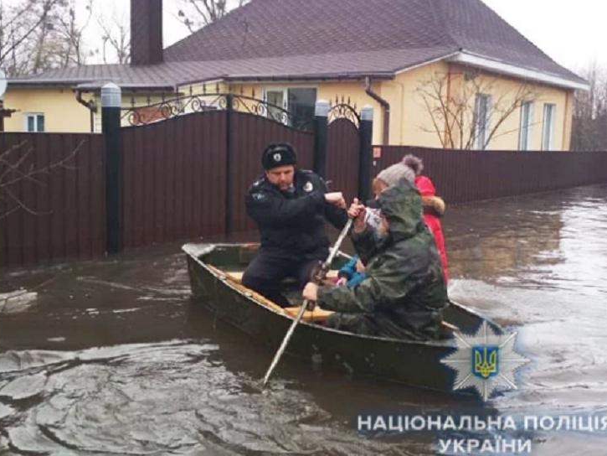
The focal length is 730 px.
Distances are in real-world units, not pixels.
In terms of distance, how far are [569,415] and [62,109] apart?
19.3 meters

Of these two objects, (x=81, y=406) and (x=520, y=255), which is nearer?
(x=81, y=406)

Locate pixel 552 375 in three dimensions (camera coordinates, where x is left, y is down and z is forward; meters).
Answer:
(-1.92, 1.13, 5.63)

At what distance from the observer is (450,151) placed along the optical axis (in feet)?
56.0

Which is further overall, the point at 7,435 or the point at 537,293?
the point at 537,293

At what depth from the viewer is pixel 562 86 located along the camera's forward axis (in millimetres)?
24883

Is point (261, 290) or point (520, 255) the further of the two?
point (520, 255)

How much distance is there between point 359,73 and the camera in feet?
56.7

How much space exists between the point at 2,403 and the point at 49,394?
31 cm

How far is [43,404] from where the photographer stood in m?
4.82

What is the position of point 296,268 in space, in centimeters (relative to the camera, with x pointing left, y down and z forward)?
(6, 36, 651)

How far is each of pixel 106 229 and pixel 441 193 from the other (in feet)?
30.4

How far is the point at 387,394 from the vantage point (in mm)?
5042

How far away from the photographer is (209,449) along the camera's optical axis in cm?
425

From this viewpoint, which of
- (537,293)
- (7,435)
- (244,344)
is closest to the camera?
(7,435)

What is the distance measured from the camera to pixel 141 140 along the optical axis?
1001cm

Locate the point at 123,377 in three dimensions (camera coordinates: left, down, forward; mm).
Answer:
(1315, 1092, 5354)

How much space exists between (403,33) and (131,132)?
41.7 ft

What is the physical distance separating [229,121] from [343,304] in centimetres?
687

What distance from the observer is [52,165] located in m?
8.71

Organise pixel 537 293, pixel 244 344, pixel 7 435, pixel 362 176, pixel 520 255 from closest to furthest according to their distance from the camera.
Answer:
pixel 7 435 → pixel 244 344 → pixel 537 293 → pixel 520 255 → pixel 362 176

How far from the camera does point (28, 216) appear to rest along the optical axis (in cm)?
873

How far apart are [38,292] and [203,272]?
2.03 m
